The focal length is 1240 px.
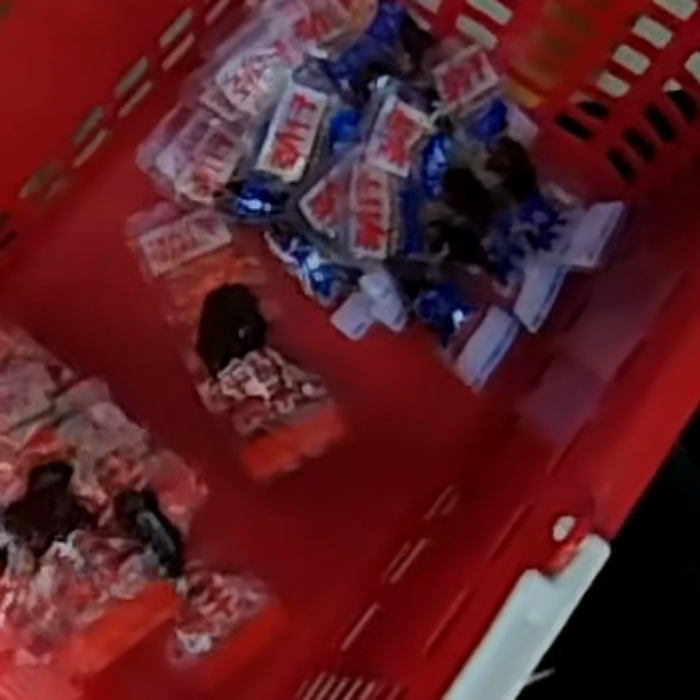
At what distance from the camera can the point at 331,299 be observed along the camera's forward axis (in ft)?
2.10

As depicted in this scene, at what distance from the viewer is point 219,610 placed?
23.05 inches

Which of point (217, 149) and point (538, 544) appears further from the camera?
point (217, 149)

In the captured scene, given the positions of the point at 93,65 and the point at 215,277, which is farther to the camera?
the point at 215,277

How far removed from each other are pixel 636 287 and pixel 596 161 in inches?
4.19

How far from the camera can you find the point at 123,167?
631mm

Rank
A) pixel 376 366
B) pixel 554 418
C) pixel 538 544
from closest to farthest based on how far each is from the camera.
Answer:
1. pixel 538 544
2. pixel 554 418
3. pixel 376 366

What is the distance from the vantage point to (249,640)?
578 millimetres

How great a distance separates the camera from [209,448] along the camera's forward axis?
606mm

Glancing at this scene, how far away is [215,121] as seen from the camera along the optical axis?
619mm

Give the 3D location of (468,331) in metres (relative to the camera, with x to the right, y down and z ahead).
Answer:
(0.059, -0.010, 0.640)

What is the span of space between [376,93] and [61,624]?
0.948ft

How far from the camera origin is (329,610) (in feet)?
1.93

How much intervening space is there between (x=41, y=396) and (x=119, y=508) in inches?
2.55

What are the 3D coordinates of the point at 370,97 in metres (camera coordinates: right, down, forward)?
(0.010, -0.124, 0.604)

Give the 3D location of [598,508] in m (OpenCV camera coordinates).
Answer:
(0.071, 0.045, 0.380)

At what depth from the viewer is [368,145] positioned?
0.59 m

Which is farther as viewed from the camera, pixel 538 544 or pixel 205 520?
pixel 205 520

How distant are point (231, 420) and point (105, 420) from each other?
0.06 meters

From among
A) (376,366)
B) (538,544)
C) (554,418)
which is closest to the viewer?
(538,544)

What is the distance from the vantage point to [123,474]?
0.59m

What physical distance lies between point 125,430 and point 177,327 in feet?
0.20
